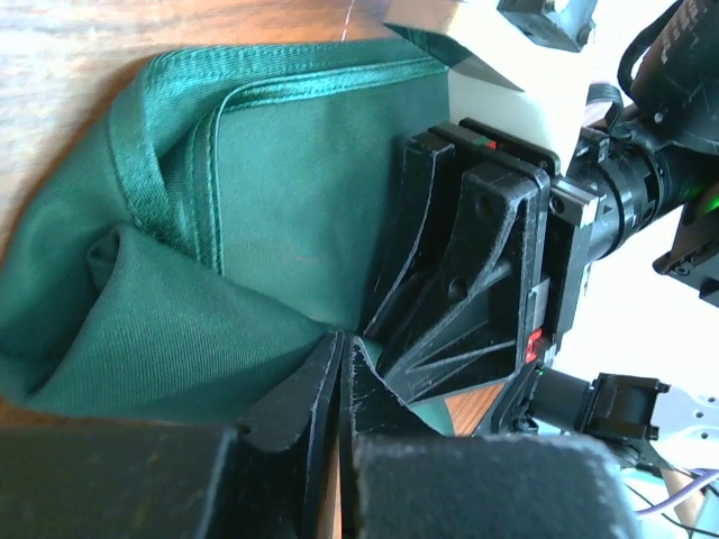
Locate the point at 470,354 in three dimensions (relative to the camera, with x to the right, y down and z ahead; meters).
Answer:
(0.043, 0.034, 0.183)

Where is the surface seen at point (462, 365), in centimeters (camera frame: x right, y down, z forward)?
(4.2, 4.1, 19.4)

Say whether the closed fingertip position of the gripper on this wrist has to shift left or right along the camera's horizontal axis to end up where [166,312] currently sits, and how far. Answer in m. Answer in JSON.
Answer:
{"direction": "left", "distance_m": 0.042}

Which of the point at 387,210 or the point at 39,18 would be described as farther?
the point at 387,210

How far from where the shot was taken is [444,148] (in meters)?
0.162

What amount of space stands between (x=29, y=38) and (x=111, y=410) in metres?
0.084

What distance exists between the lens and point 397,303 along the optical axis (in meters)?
0.187

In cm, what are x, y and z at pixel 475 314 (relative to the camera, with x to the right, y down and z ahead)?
(4.4, 1.7, 17.8)

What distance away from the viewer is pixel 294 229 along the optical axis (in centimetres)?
16.0

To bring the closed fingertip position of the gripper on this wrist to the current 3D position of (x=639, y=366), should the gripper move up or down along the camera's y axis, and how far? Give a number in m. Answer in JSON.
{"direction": "down", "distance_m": 0.133}

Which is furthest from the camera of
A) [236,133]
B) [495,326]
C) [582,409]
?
[582,409]

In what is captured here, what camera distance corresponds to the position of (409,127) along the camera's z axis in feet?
0.660

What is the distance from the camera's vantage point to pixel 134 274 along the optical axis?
10.3cm

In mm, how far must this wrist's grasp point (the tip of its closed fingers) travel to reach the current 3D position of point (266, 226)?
48

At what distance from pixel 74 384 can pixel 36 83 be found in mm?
66

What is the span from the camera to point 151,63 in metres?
0.105

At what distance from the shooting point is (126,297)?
0.102m

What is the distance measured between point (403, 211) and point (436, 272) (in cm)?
2.9

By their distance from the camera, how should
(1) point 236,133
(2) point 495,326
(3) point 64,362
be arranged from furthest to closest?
(2) point 495,326, (1) point 236,133, (3) point 64,362

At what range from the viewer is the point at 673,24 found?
154 mm

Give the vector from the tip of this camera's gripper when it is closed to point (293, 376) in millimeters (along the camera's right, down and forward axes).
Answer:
(-9, 0, -45)

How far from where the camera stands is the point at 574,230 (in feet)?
0.481

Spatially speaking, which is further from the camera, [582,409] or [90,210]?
[582,409]

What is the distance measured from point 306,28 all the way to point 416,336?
0.380 feet

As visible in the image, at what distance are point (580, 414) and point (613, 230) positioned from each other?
35.4 centimetres

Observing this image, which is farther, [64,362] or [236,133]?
[236,133]

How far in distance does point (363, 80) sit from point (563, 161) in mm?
81
